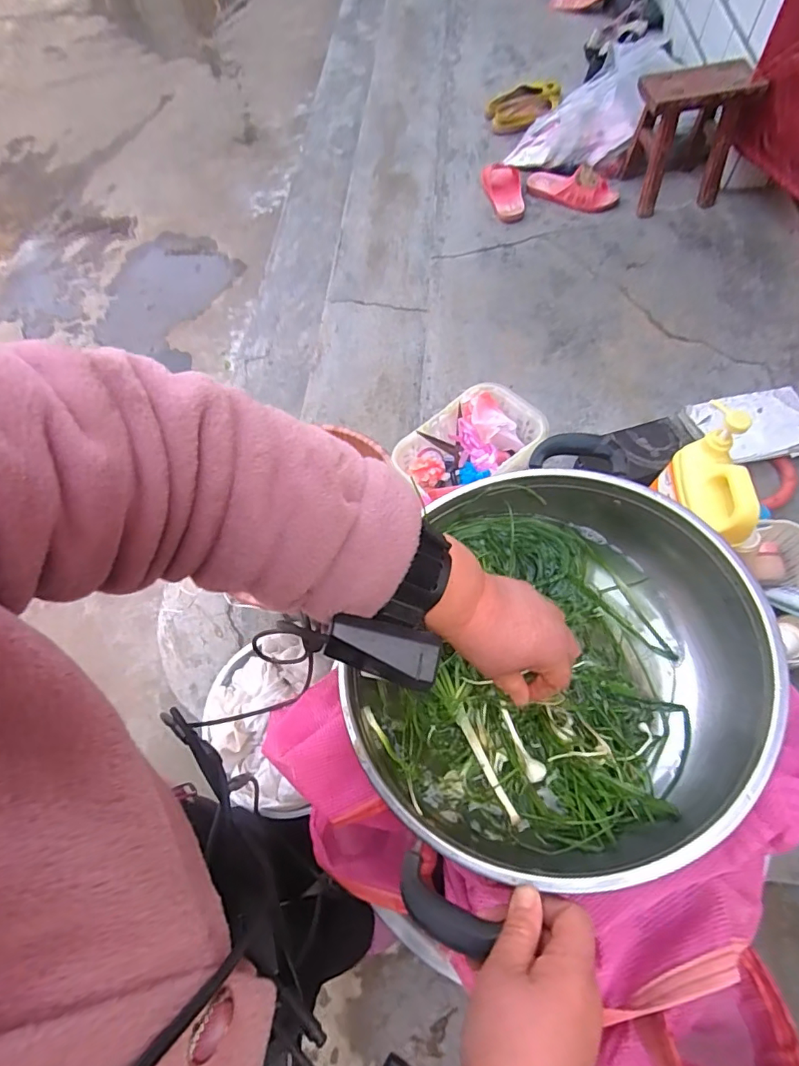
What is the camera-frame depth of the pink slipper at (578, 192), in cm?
121.9
